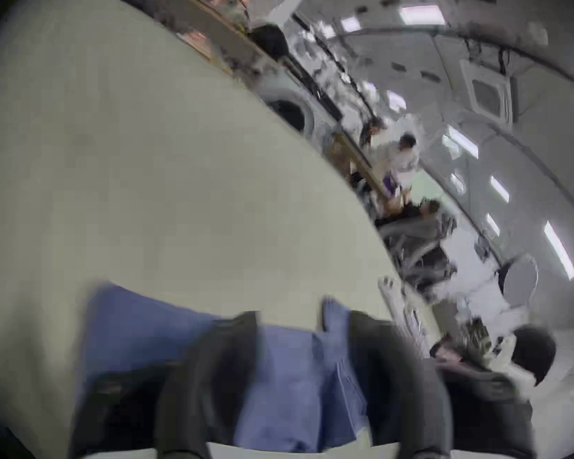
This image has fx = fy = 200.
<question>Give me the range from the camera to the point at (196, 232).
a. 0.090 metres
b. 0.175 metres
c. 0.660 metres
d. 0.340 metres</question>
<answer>b</answer>
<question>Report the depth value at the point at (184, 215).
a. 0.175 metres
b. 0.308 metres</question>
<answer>a</answer>
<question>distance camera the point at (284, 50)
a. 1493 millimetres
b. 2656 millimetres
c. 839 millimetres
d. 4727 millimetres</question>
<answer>c</answer>
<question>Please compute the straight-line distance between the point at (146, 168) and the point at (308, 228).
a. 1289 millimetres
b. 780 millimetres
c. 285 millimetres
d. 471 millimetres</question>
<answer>c</answer>
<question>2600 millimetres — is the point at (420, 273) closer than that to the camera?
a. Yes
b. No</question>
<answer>a</answer>
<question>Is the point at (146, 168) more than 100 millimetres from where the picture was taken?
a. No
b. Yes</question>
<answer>b</answer>
